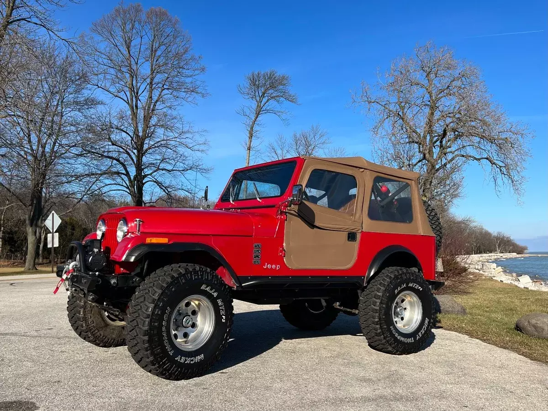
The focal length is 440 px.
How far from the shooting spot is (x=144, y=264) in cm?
425

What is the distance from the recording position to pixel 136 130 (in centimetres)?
2242

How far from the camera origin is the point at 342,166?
18.1 feet

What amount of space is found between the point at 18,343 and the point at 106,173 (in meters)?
16.6

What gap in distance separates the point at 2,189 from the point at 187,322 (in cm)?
2813

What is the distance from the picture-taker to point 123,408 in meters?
3.30

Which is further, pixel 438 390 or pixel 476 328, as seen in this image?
pixel 476 328

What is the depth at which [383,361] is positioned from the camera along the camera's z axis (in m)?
4.98

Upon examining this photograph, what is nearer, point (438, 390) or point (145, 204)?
point (438, 390)

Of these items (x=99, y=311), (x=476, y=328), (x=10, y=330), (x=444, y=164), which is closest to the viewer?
(x=99, y=311)

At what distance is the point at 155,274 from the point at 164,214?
1.87 feet

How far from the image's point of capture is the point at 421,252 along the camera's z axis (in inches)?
239

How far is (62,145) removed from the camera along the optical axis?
68.8 ft

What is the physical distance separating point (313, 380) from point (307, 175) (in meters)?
2.26

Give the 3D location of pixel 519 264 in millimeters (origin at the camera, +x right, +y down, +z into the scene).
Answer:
(26883, 6514, 47750)

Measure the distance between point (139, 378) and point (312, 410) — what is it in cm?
168

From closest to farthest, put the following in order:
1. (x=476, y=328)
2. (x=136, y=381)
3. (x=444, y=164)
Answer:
(x=136, y=381) < (x=476, y=328) < (x=444, y=164)

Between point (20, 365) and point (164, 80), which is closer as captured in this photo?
point (20, 365)

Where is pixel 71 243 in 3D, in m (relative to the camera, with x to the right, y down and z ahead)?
(-2.14, 0.40, 4.59)

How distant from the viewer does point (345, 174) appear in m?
5.52

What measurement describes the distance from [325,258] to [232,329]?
8.08 ft

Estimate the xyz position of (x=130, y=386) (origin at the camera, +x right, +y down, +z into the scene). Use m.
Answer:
(-1.26, 1.59, 3.82)

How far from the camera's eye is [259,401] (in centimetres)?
356
